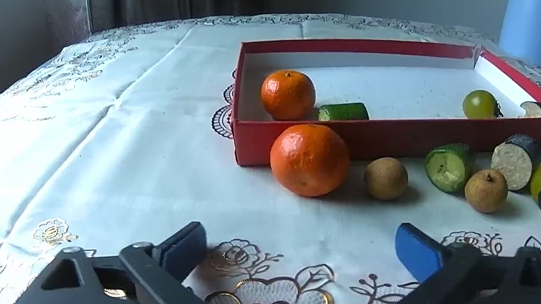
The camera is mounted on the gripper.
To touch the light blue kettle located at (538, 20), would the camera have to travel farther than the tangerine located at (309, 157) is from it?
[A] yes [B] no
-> [A]
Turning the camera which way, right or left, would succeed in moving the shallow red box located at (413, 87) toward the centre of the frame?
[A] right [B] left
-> [A]
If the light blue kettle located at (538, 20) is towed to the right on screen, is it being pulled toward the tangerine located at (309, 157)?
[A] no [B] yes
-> [A]
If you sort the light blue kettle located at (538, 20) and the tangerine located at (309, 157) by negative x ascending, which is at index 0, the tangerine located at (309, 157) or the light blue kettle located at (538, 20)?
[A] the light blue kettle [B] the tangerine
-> [A]
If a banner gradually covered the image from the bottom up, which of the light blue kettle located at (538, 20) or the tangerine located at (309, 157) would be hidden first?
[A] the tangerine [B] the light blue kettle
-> [A]
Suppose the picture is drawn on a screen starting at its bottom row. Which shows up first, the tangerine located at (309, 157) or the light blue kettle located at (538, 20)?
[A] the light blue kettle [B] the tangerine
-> [B]
